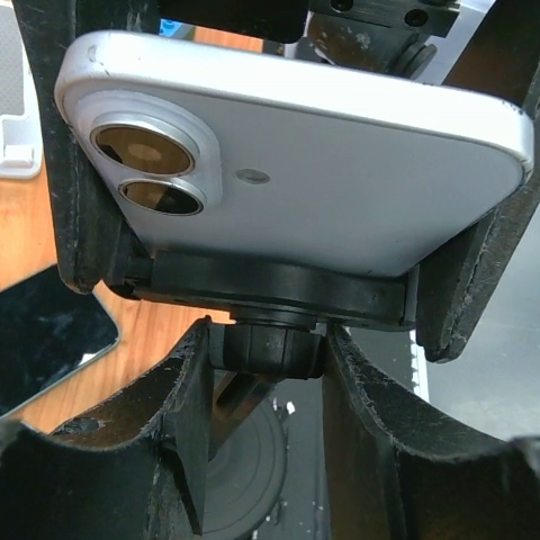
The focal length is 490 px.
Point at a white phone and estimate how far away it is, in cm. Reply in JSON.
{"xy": [278, 158], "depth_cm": 7.5}
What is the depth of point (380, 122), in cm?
6.3
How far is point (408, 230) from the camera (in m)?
0.093
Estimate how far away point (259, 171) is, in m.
0.079
